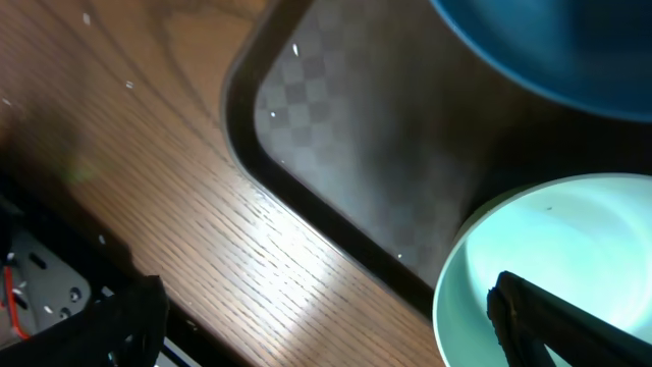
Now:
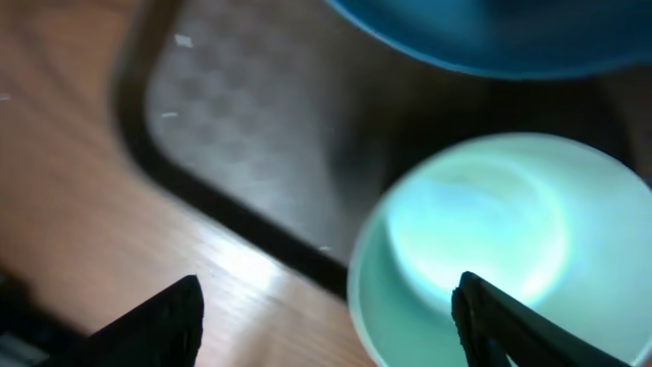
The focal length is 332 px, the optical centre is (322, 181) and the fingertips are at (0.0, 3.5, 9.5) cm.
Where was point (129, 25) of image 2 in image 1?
[249, 33]
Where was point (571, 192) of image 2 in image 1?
out of view
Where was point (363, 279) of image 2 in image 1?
[441, 296]
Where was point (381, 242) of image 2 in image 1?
[460, 261]
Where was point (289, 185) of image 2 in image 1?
[372, 190]
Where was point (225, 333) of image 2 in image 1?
[289, 321]
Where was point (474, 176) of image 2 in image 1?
[566, 208]
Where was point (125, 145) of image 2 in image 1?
[228, 138]
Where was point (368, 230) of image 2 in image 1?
[453, 251]
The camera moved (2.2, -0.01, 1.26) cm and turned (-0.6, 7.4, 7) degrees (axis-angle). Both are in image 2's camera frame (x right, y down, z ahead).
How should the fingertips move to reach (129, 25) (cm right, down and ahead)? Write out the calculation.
Same point in image 1: (249, 33)
Lens distortion: small
With the camera's turn undone = (249, 33) rotated by (0.6, -7.4, -7) degrees = (183, 36)
Parallax in x = 183 − 129 = 54 px
Pixels from centre = 183 − 322 = -139 px
Depth = (focal length × move right − pixels from centre × move ahead) / parallax = (332 × 2.2 − (-139) × 1.26) / 54 = (730.4 − (-175.14)) / 54 = 905.54 / 54 = 16.8 cm
Right of the camera ≈ -9.9 cm
Down from the camera ≈ -8.0 cm
From the fingertips = (right, down, depth) − fingertips = (-9.9, -8.0, 16.8) − (0.0, 3.5, 9.5) = (-9.9, -11.5, 7.3) cm
If I closed now, would that point be between the fingertips? no
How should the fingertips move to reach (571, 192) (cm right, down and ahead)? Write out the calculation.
Same point in image 1: out of view, so can't triangulate
Depth by eye ≈ 14.9 cm
Right of the camera = (x − centre x) × depth / focal length = (571 − 322) × 14.9 / 332 = 11.2 cm
Down from the camera = (y − centre y) × depth / focal length = (192 − 181) × 14.9 / 332 = 0.5 cm
From the fingertips = (right, down, depth) − fingertips = (11.2, 0.5, 14.9) − (0.0, 3.5, 9.5) = (11.2, -3.0, 5.4) cm
If I closed now, would that point be between the fingertips? no
